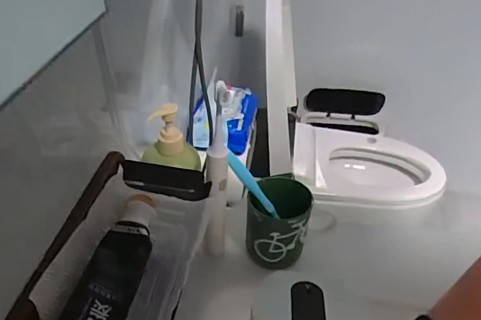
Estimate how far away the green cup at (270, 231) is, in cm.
55.9
